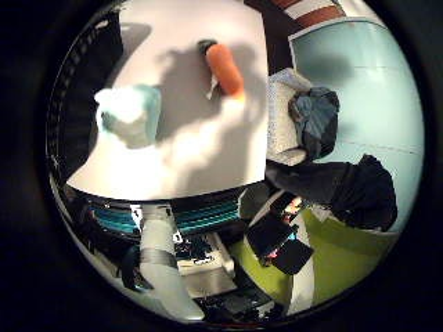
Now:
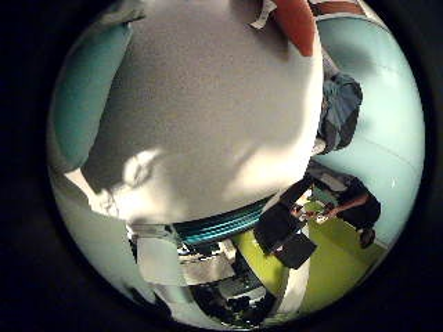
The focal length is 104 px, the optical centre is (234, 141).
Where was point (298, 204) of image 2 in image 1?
[288, 211]
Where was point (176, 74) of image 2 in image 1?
[177, 126]
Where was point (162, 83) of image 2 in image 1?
[172, 130]
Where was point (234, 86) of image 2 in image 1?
[200, 129]
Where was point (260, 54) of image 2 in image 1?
[212, 111]
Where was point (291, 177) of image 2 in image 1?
[249, 176]
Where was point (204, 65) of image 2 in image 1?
[187, 122]
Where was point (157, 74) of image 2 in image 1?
[170, 126]
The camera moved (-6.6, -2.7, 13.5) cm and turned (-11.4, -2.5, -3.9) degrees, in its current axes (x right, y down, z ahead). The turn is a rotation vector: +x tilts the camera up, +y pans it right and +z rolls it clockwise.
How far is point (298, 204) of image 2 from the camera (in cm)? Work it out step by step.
Same point in image 1: (288, 211)
Lens distortion: too large to triangulate
Estimated depth ≈ 71.1 cm
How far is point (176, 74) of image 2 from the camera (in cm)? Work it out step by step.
Same point in image 1: (177, 126)
Lens distortion: too large to triangulate
Estimated depth ≈ 6.7 cm
